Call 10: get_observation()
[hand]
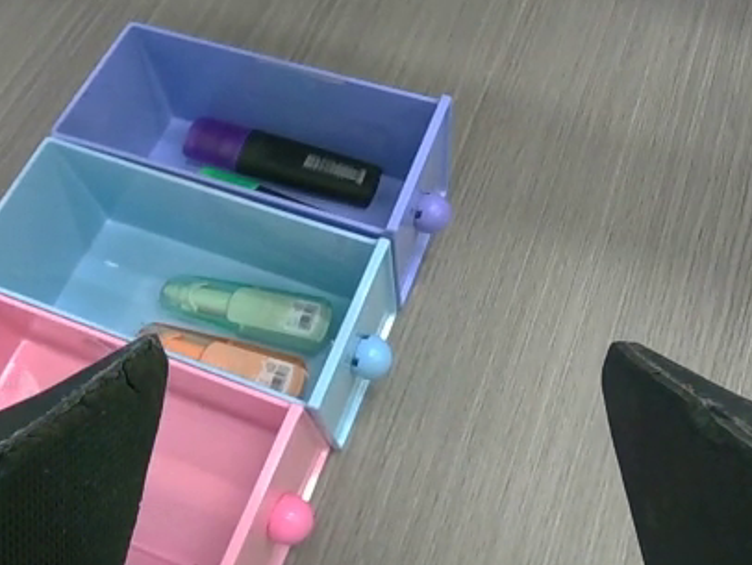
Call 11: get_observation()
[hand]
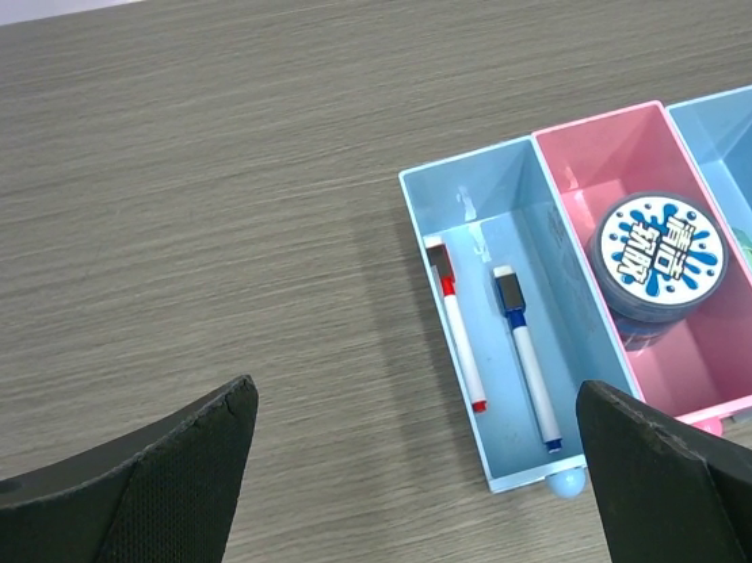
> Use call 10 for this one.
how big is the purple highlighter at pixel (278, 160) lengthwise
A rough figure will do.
About 0.11 m, I think.
